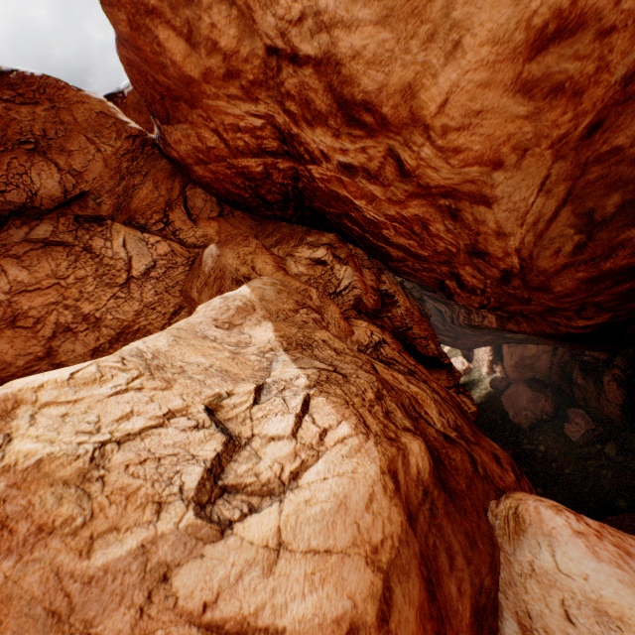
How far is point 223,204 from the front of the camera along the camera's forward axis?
18.6 m

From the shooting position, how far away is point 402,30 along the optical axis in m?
7.42

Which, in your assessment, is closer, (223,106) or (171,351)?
(171,351)

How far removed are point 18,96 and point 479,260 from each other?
23687mm

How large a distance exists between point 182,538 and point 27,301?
1239 cm

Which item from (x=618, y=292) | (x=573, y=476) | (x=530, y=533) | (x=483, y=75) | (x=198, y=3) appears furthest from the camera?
(x=573, y=476)

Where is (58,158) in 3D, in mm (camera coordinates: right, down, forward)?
(-13075, -8025, 16000)

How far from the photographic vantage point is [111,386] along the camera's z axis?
20.2 ft

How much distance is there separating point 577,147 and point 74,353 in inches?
709

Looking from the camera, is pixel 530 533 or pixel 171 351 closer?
pixel 530 533

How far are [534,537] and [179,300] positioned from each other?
46.4ft

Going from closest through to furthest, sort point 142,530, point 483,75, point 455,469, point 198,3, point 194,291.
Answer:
point 142,530 < point 455,469 < point 483,75 < point 198,3 < point 194,291

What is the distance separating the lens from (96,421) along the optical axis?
5492 mm

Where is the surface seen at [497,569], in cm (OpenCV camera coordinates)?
(309, 432, 545)

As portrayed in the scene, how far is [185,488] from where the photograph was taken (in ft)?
16.5

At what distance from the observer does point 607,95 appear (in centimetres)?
765

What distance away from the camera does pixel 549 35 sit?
6906 millimetres

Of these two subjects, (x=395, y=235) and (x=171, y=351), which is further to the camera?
(x=395, y=235)

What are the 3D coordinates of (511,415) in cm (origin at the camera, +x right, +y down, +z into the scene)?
(1568, 790, 2567)

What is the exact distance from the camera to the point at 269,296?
1091 centimetres

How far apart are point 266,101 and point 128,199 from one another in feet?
31.0

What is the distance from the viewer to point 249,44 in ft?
31.2

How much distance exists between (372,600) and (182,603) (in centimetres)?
257
